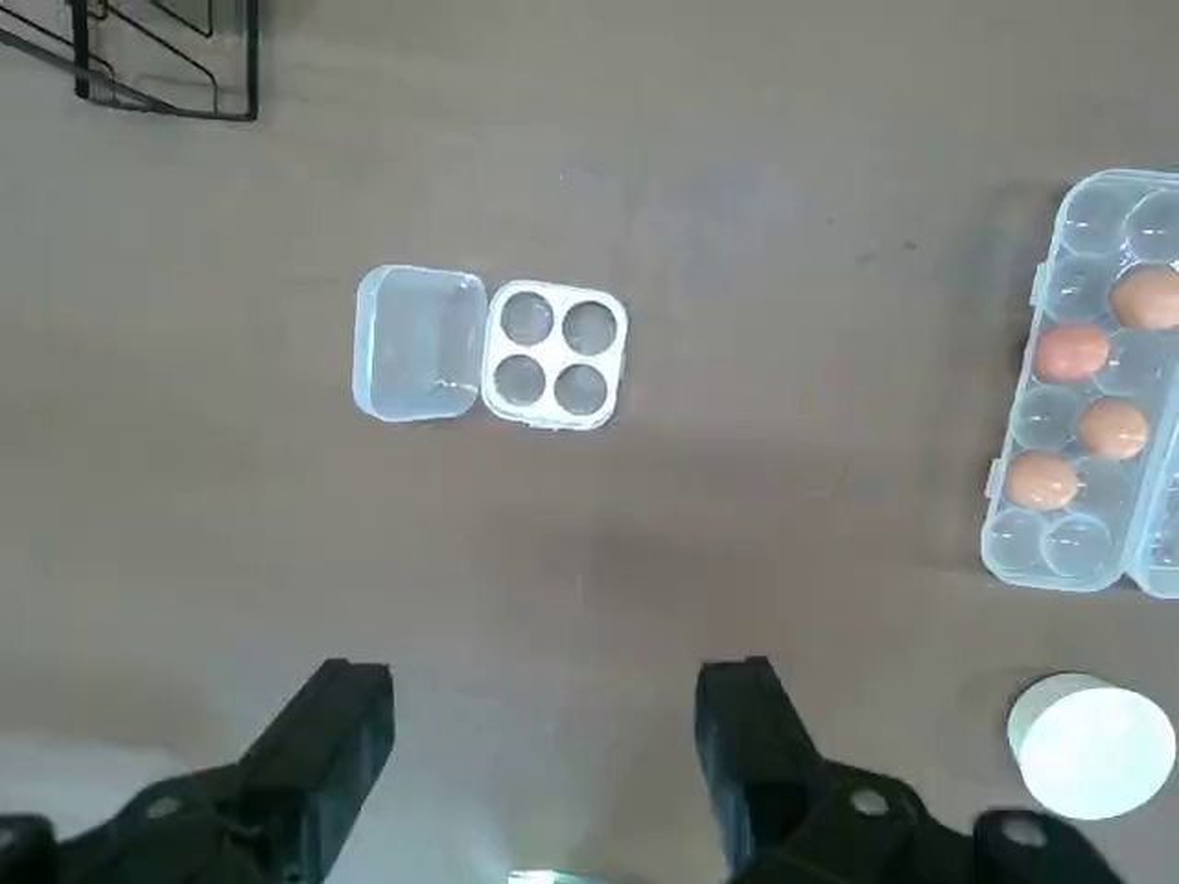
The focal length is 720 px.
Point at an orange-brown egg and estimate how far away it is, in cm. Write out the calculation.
Position in the image: (1111, 428)
Edge pixels: (1090, 407), (1137, 453)
Span in pixels = √((1137 - 1090)² + (453 - 407)²) = 66 px
True span ≈ 4.4 cm
Depth = focal length · true span / span in pixels = 720 · 4.4 / 66 = 48.0 cm
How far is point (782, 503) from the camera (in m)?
0.577
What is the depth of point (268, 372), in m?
0.573
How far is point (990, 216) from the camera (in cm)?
52.4
